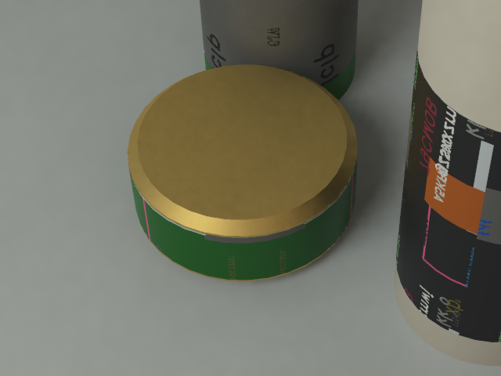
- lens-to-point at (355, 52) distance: 494 millimetres
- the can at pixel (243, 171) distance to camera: 426 millimetres
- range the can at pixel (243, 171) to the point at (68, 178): 84 millimetres
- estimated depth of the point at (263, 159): 429 millimetres
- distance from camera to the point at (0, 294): 438 millimetres
